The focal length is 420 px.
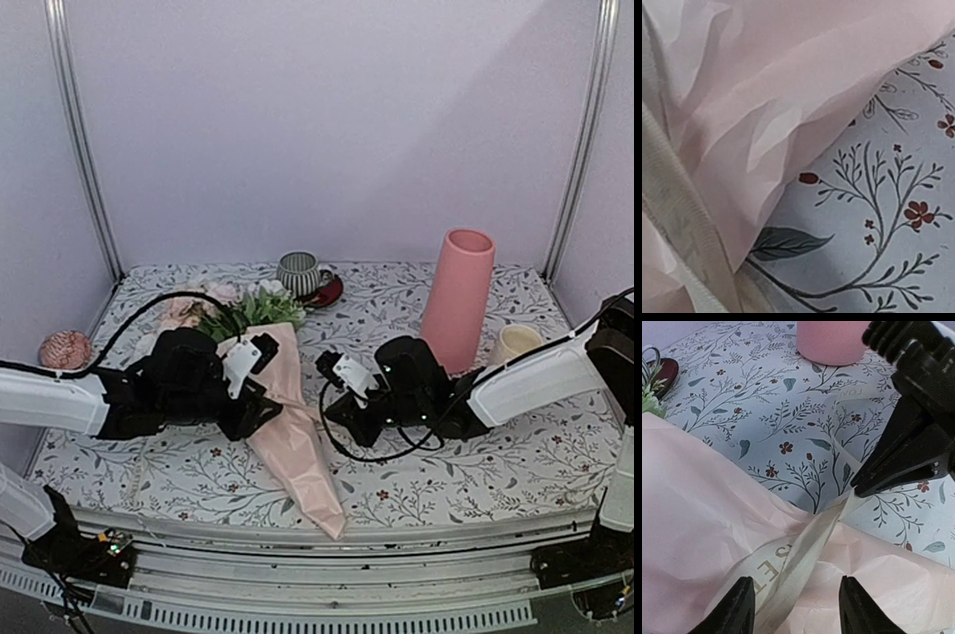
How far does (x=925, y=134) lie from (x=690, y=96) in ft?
0.402

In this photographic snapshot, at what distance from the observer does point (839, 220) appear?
0.170 metres

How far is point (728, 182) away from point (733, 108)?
2.1cm

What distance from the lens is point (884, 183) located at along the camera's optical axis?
0.179 meters

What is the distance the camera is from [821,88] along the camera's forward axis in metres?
0.120

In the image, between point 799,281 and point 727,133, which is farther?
point 799,281

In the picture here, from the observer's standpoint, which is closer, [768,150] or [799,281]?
[768,150]

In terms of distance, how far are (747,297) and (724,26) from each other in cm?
10.0

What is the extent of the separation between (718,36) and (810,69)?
0.096ft

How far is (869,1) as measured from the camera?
125mm

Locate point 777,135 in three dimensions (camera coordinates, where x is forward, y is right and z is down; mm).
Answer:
(117, -6, -6)

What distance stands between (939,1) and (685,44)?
9.0 cm

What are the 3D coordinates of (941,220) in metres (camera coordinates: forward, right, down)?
(0.172, 0.062, 0.027)

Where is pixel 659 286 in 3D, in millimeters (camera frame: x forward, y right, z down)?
(106, -37, 36)

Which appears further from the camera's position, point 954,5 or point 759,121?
point 954,5

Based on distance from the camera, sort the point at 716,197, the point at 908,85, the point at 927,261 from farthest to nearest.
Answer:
the point at 908,85
the point at 927,261
the point at 716,197

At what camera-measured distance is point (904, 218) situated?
6.76 inches

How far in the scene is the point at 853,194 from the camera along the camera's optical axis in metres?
0.176

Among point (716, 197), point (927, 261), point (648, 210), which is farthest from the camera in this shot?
point (927, 261)

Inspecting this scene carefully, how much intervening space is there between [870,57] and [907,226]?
7.8 centimetres

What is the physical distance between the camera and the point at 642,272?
10.4 cm

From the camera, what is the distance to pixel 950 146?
0.190 meters

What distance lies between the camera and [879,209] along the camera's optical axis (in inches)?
6.82
